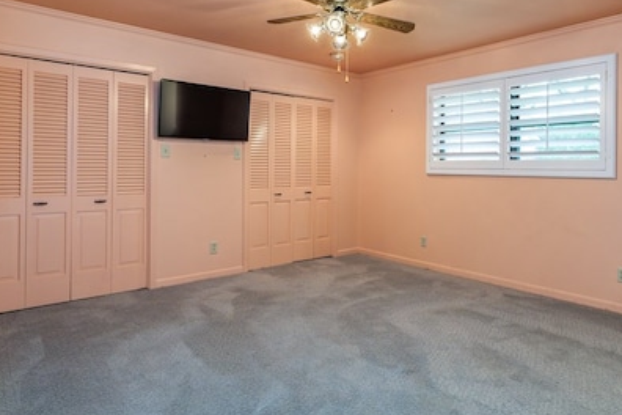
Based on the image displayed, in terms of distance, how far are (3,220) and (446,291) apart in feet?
12.5

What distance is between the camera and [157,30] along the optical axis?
442cm

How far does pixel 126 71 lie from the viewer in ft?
14.5

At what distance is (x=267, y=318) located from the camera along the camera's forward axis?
3727mm

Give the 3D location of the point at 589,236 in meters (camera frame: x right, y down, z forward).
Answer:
(2.44, 0.26, 3.76)

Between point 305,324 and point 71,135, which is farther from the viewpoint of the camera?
point 71,135

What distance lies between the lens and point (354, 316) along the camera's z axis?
3.71m

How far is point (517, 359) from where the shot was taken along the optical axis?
9.22 feet

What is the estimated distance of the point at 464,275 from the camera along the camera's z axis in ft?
15.9

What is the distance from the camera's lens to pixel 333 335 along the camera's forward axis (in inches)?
131

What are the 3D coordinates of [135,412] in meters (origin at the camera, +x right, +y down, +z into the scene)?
(-0.82, 0.98, 2.42)

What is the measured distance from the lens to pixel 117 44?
4296 mm

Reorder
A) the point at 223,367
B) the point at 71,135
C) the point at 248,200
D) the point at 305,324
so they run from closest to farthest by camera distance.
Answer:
the point at 223,367
the point at 305,324
the point at 71,135
the point at 248,200

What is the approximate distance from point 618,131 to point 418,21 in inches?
75.4

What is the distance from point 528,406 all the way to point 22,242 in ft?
12.9

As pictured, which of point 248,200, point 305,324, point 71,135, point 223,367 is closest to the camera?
point 223,367

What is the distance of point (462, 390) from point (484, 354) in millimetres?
527

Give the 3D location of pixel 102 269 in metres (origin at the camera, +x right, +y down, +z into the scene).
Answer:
(-1.86, 0.54, 4.48)

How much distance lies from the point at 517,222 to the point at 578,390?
2.17 m

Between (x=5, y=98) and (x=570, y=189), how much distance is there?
15.8 ft

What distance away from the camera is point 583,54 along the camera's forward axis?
12.0 ft

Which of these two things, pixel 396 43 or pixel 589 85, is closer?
pixel 589 85

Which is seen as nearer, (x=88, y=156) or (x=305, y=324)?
(x=305, y=324)
